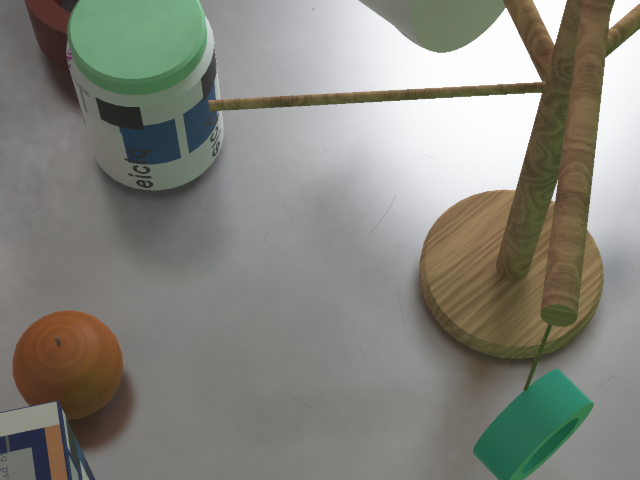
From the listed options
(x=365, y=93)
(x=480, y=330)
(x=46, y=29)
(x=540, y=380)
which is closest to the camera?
(x=540, y=380)

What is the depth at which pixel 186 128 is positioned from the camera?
2.579 ft

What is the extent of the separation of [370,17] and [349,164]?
11.9 centimetres

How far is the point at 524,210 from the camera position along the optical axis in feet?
2.369

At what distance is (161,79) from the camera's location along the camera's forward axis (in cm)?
73.9

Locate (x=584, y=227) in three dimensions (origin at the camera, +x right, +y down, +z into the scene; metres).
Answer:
(0.091, -0.004, 0.454)

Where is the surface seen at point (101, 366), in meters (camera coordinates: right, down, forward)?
(-0.121, 0.070, 0.733)

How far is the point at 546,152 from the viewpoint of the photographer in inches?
26.27

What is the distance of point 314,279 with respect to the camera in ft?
2.663

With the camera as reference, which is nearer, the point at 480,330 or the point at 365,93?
the point at 365,93

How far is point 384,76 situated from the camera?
88.3 centimetres

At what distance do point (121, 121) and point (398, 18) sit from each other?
17.7cm

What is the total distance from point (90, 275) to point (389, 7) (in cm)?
25.6

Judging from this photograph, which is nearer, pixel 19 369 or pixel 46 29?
pixel 19 369

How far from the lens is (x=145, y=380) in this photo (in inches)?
30.70

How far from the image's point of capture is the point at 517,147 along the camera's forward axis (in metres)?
0.857

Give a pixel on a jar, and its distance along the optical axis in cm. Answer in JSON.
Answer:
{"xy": [146, 88], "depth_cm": 74.2}

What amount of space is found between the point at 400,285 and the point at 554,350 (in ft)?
0.331
